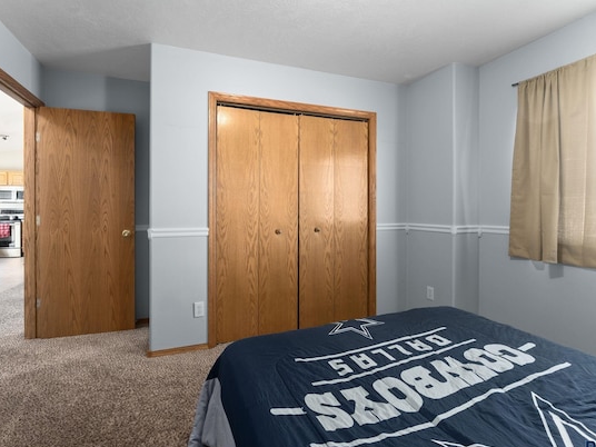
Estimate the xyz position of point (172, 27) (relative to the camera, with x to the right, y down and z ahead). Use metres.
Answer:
(-0.93, -1.45, 2.37)

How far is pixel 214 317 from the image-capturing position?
9.26 ft

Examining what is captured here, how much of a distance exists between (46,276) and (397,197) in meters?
3.54

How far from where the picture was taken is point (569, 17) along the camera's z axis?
7.88ft

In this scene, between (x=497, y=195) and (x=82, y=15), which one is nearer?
(x=82, y=15)

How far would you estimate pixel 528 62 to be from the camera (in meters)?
2.78

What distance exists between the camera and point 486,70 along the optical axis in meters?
3.12

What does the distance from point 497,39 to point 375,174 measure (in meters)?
1.45

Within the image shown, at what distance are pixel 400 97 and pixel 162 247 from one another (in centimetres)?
289

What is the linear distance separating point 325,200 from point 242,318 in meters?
1.37

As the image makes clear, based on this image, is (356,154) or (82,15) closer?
(82,15)

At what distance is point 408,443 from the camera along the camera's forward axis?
862 mm

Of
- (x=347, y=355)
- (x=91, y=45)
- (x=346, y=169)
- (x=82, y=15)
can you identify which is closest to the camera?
(x=347, y=355)

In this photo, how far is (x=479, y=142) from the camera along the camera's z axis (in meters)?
3.18

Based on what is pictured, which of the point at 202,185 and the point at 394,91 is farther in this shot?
the point at 394,91

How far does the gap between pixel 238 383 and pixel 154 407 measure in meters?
1.08

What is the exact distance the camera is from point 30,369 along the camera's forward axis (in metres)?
2.29

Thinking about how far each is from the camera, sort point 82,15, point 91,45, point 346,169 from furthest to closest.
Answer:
1. point 346,169
2. point 91,45
3. point 82,15

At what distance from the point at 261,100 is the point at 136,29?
3.64ft

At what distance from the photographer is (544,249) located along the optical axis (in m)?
2.63

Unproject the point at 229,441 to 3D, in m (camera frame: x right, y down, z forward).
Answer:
(-0.23, 0.72, 1.08)

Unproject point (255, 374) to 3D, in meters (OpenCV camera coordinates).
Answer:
(-0.16, 0.54, 1.18)

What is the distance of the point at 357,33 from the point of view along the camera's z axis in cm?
253
